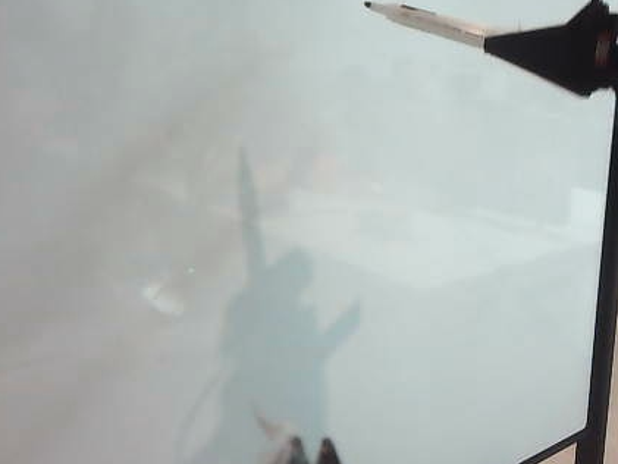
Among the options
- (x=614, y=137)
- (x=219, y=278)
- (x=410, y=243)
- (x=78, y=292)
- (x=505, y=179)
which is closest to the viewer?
(x=78, y=292)

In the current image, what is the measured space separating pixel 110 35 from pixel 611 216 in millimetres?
755

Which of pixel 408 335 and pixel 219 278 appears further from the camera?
pixel 408 335

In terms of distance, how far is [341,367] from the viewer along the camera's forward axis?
2.360ft

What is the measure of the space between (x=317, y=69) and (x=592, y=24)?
285 mm

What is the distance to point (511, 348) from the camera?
0.89 meters

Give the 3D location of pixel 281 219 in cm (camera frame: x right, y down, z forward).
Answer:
(-2.6, -1.2, 63.8)

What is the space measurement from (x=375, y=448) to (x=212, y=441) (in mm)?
216

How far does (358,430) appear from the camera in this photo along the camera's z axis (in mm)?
755

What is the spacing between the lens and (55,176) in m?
0.52

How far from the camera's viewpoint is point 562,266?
921 mm

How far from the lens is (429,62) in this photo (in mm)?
704

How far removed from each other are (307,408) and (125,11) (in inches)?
16.61

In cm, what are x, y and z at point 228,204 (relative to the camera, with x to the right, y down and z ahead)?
(-7.2, -2.5, 60.3)

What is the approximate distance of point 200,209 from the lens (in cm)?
58.9

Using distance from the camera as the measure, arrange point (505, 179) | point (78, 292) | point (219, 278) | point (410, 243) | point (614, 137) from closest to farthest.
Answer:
point (78, 292), point (219, 278), point (410, 243), point (505, 179), point (614, 137)

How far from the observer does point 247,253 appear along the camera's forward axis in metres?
0.63

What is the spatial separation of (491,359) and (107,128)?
1.883 feet

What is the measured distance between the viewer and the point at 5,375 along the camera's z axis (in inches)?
20.86

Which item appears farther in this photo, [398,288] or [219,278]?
[398,288]

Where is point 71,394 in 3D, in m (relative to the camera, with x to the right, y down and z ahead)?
(-0.188, 0.128, 0.562)

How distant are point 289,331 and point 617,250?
57.4cm

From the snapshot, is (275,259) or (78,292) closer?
(78,292)
